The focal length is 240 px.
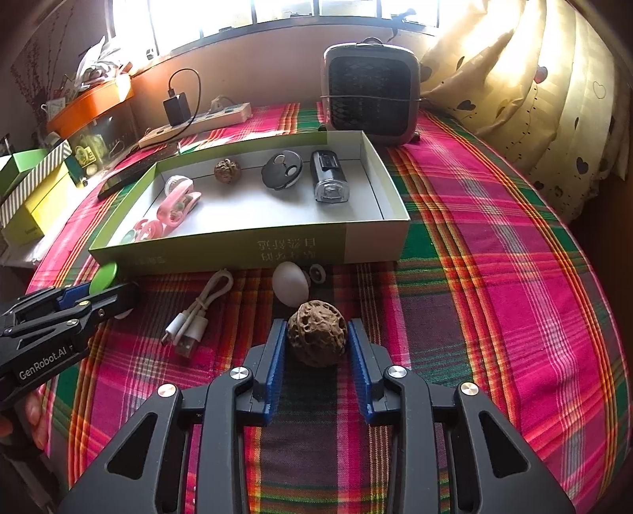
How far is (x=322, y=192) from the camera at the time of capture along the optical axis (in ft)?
0.617

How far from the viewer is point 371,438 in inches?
3.59

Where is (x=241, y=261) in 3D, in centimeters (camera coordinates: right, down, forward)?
(-4.6, -0.2, 14.9)

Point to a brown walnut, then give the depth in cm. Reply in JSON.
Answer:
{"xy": [317, 338], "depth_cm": 10.1}

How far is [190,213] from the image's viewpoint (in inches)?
8.05

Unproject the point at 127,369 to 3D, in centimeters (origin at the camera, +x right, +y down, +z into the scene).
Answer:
(-12.3, 6.9, 11.4)

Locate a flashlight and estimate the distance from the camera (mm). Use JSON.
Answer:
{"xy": [328, 177], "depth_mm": 185}

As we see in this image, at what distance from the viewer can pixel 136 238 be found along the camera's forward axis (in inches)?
6.28

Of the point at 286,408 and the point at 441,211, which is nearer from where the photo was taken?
the point at 286,408

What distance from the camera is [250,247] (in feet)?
0.456

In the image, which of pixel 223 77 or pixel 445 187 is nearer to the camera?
pixel 445 187

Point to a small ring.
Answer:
(317, 273)

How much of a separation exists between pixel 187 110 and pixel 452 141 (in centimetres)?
50.8

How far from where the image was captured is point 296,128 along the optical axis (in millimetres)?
330

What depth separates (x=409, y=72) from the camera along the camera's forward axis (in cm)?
19.0

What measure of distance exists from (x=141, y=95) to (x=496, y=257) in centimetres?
81.6

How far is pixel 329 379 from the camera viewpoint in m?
0.112

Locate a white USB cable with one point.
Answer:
[194,316]

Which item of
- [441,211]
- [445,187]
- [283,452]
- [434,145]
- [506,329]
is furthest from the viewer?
[434,145]

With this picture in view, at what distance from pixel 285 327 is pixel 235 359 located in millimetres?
37

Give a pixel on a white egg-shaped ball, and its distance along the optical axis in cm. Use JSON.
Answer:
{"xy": [291, 282], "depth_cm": 12.5}

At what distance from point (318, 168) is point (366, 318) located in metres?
0.134
